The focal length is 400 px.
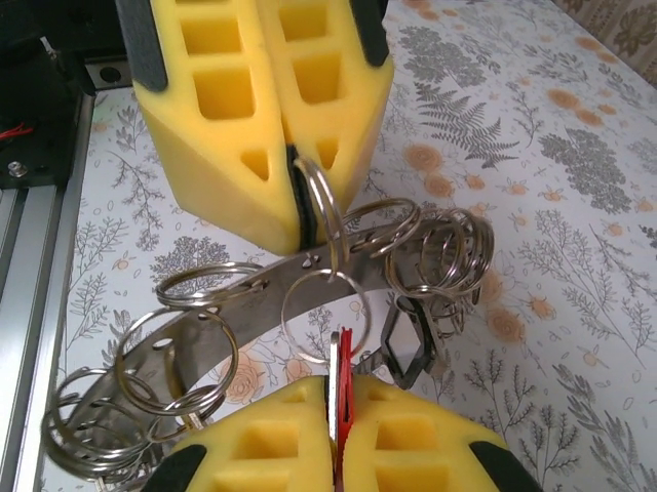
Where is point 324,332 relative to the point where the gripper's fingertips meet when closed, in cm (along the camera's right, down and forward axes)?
(-0.6, 2.7, 19.6)

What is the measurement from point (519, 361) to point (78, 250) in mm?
344

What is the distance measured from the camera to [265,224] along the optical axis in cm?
7.8

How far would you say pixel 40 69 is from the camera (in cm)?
34.7

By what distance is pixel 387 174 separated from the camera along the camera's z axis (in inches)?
15.41

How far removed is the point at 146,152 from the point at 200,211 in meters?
0.33

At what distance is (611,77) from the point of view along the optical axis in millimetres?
548

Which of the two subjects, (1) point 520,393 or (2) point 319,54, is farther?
(1) point 520,393

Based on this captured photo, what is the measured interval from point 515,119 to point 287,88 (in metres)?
0.47

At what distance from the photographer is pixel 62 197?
341 mm

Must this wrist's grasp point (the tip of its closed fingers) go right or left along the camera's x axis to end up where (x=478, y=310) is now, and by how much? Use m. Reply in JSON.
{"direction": "right", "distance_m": 0.114}

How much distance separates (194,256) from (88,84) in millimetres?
197

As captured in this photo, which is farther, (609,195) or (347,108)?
(609,195)

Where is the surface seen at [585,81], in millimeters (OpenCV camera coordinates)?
(342, -222, 534)

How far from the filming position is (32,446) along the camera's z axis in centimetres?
23.1

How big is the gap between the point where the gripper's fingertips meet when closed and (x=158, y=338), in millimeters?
62

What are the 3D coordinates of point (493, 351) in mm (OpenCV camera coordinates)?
(119, 77, 293)

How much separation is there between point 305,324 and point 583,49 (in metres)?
0.60

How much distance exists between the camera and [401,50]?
0.54 m

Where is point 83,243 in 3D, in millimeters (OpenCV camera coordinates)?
(-195, -2, 313)

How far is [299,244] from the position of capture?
0.263 ft

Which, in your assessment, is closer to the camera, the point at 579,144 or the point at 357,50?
the point at 357,50

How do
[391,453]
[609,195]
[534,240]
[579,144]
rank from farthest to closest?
1. [579,144]
2. [609,195]
3. [534,240]
4. [391,453]

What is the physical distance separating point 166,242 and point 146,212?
1.50 inches

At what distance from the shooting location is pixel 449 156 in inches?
16.37

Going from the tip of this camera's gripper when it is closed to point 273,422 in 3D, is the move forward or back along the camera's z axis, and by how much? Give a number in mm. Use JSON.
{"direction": "back", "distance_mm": 22}

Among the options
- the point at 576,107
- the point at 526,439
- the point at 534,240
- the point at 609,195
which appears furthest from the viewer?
the point at 576,107
